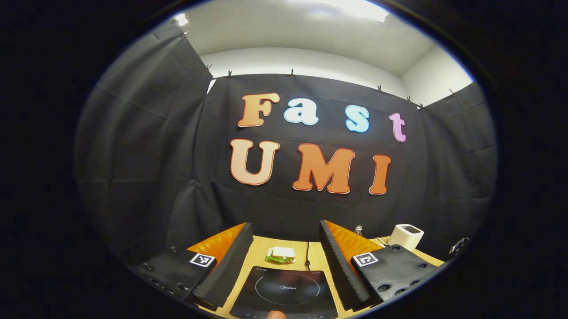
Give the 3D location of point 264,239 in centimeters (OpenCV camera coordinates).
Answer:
(-10.8, 50.1, 68.6)

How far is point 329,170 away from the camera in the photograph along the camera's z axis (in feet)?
2.705

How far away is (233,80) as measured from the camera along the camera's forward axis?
103.3 cm

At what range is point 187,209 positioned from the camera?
0.767 metres

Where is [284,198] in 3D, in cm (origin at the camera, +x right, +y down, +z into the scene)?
(0.5, 25.5, 82.9)

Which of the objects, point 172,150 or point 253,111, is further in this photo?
point 253,111

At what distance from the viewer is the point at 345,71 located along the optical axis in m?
1.031

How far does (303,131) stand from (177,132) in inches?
32.38

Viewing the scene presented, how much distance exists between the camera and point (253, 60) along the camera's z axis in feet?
3.441

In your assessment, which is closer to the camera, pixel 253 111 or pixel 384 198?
pixel 384 198

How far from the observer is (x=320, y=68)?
104.7cm

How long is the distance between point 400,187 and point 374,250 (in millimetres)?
1041

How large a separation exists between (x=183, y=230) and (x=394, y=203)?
4.822 ft

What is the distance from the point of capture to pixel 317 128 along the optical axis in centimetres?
88.9

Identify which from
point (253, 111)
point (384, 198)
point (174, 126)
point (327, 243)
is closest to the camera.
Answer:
point (327, 243)

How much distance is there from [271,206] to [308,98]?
0.885 m

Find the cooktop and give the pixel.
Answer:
(286,290)

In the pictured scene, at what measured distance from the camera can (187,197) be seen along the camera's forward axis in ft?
2.606
